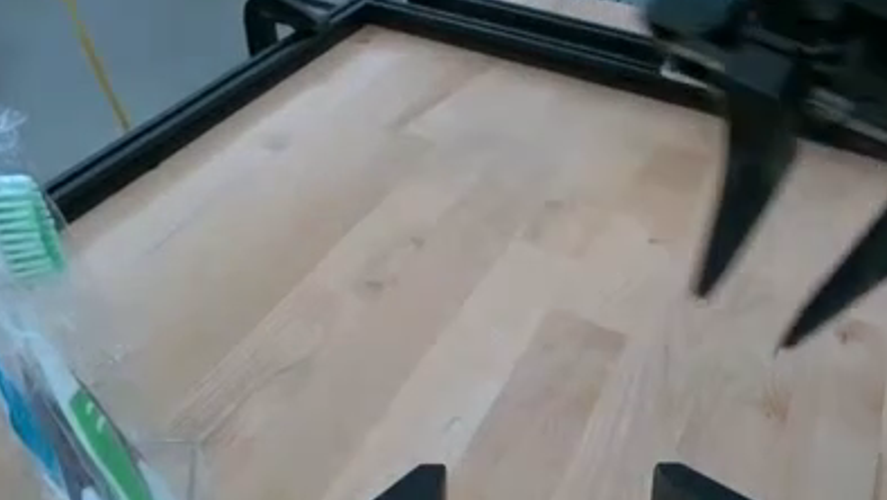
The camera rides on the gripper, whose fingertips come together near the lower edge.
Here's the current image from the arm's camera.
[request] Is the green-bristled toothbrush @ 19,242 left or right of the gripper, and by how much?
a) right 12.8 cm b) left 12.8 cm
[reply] b) left 12.8 cm
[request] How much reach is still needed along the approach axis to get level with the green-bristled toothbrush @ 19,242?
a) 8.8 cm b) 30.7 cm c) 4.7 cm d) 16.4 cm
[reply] a) 8.8 cm
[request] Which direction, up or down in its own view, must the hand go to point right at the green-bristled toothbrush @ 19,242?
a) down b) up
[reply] b) up
